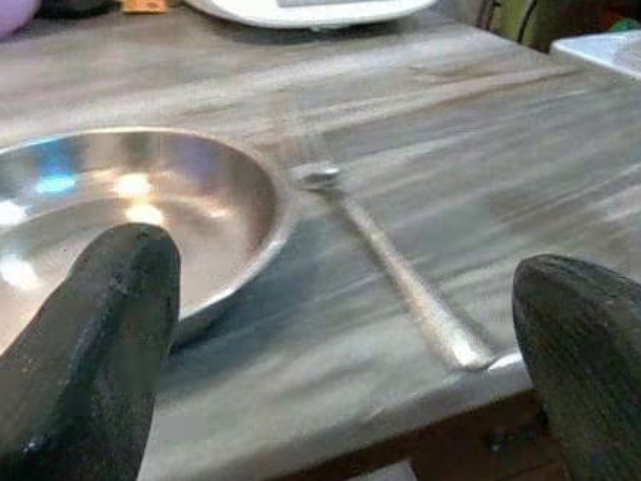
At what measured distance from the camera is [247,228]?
25.9 cm

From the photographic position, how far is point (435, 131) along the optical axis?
37.8 centimetres

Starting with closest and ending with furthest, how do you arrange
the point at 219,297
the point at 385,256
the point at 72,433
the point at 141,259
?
the point at 72,433 < the point at 141,259 < the point at 219,297 < the point at 385,256

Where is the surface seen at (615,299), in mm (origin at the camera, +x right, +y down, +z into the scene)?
(38, 8, 79)

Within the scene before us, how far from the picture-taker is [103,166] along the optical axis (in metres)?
0.28

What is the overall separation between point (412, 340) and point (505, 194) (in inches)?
4.90

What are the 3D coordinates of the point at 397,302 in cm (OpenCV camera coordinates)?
(3.1, 2.4, 23.9)

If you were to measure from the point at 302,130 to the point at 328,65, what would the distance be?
0.441 ft

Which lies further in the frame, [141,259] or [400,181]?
[400,181]

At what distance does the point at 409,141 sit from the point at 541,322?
0.923 feet

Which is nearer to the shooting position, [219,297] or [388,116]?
[219,297]

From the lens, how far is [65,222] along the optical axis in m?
0.27

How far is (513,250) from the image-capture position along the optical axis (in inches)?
10.58

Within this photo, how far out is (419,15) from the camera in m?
0.63

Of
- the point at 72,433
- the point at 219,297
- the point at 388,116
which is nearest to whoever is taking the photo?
the point at 72,433

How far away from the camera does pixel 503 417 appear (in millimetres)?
225

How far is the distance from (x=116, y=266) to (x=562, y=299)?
64 mm

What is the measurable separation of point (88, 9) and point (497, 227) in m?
0.52

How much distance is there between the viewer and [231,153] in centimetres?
27.9

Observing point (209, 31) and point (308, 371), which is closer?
point (308, 371)

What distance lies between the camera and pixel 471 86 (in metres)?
0.45

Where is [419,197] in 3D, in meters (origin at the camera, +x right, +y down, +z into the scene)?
(0.051, -0.022, 0.307)

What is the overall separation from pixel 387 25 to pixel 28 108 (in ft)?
1.13
